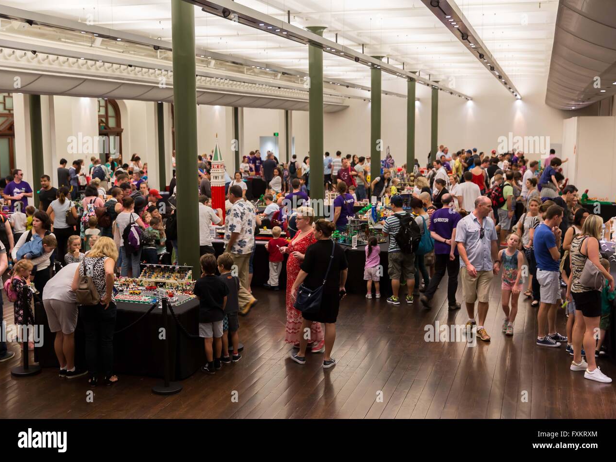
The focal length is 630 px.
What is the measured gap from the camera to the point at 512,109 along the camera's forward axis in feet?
93.8

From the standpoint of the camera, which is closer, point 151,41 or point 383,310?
point 383,310

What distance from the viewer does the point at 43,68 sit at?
40.6ft

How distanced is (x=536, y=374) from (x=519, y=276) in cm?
119

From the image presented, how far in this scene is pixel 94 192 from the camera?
1045 centimetres

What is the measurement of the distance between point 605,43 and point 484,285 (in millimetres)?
3020

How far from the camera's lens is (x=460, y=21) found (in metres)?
7.47

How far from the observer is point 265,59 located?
19.0 m

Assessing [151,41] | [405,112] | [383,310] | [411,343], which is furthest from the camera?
[405,112]

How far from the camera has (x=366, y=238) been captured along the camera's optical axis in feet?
32.5

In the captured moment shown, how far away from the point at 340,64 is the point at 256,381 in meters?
15.9

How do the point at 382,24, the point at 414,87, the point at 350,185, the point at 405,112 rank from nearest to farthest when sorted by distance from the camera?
the point at 382,24 → the point at 350,185 → the point at 414,87 → the point at 405,112

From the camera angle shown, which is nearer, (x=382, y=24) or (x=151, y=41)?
(x=151, y=41)

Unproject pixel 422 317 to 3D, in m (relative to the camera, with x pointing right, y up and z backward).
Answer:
(1.50, -1.13, -8.27)

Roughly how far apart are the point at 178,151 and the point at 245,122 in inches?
998

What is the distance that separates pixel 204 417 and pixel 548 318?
14.3 ft

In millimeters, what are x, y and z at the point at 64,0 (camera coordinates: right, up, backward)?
(-4067, 3853, -10522)

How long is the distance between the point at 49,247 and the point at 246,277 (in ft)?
8.49

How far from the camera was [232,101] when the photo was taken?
798 inches

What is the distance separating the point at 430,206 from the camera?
1041 centimetres

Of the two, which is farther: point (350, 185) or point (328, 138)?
point (328, 138)

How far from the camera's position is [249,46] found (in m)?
16.1

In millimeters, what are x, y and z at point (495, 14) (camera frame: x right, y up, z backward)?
(3498, 4033, -11704)
